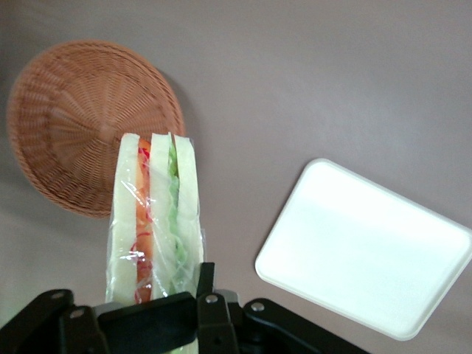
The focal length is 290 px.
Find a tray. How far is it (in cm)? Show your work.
Pixel: (368, 250)
Endpoints: (280, 212), (446, 293)
Span in pixels = √((446 − 280)² + (293 − 212)²) = 185 px
True span ≈ 38.6 cm
Distance from the camera = focal length × true span / span in pixels = 290 × 38.6 / 185 = 60.5 cm
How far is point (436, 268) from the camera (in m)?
0.57
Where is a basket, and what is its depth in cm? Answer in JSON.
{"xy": [80, 122], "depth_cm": 51.3}
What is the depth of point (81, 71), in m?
0.49
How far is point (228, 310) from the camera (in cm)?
11.3
